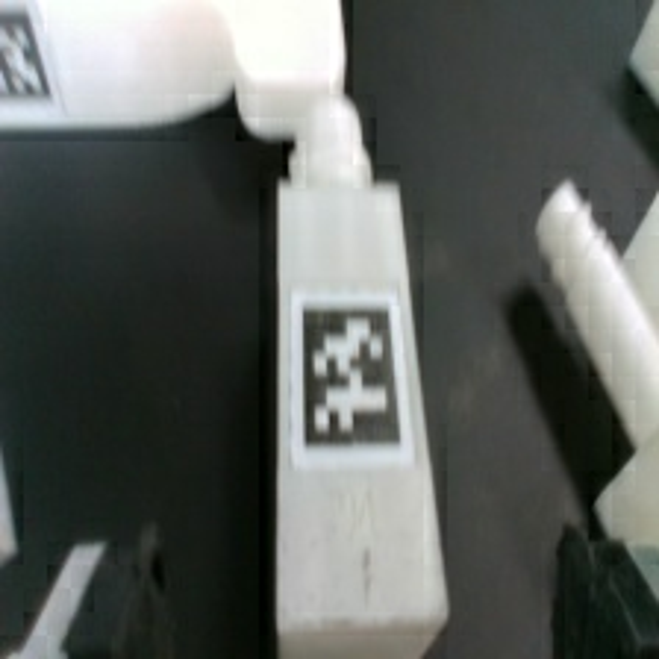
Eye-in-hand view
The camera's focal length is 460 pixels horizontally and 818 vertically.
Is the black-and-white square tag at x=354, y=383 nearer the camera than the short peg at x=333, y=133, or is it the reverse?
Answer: The black-and-white square tag
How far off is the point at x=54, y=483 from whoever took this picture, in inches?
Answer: 4.5 in
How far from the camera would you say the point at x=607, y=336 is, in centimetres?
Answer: 12.4 cm
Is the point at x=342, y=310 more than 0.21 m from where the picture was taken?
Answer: No
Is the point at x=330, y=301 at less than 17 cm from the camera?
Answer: Yes
